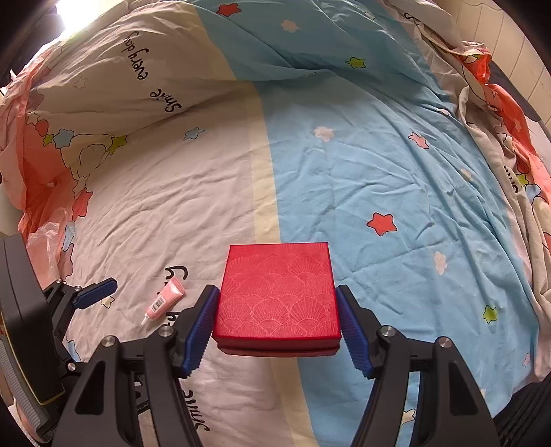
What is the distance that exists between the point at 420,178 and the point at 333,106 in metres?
0.168

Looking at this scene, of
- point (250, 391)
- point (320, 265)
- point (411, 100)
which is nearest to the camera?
point (320, 265)

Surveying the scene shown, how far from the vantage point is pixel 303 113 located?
0.274 meters

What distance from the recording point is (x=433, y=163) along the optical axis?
0.220 m

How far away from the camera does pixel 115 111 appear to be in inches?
9.73

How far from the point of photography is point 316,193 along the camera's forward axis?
0.231m

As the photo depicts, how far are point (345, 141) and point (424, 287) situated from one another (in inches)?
8.10

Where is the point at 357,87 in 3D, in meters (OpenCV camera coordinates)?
(0.134, -0.244, 0.266)

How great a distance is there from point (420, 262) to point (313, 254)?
14.9cm

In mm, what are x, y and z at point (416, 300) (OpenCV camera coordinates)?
(148, 69, 179)

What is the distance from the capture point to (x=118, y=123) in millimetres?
276

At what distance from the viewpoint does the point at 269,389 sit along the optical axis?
0.559 ft

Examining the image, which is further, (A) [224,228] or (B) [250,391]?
(A) [224,228]

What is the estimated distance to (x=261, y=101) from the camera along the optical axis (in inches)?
11.61

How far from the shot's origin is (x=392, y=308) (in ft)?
0.597

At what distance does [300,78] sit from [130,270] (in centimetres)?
39.7

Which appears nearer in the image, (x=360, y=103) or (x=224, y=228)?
(x=224, y=228)
